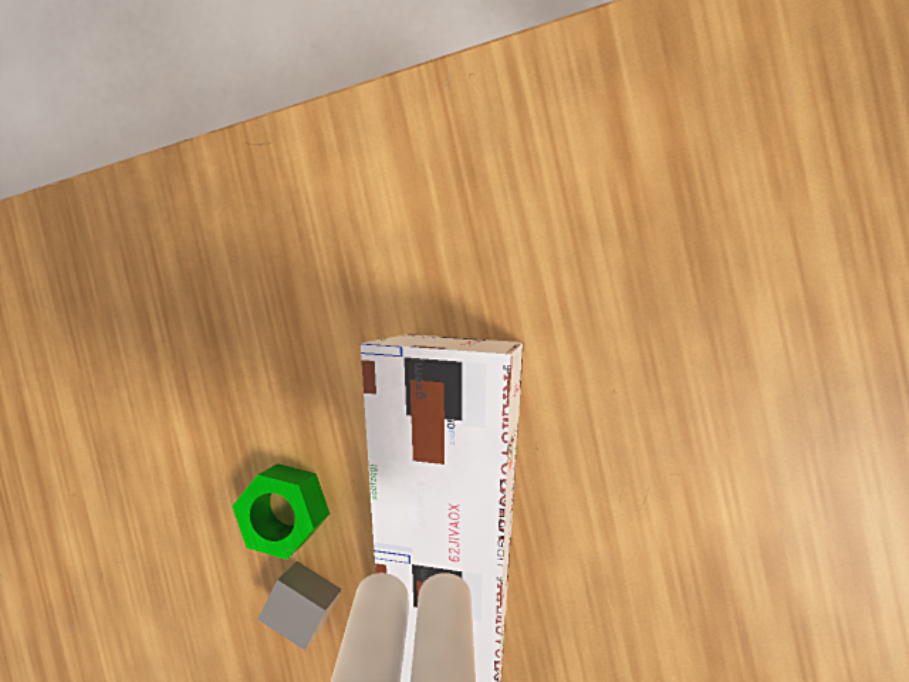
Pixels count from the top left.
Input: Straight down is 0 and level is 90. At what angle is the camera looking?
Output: Roughly 12°.
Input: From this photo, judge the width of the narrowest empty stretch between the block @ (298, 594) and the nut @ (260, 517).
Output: Roughly 1 cm.
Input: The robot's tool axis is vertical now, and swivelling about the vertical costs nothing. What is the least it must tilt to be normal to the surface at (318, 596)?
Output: Roughly 89°.
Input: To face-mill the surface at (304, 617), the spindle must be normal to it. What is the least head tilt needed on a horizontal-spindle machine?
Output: Roughly 90°.
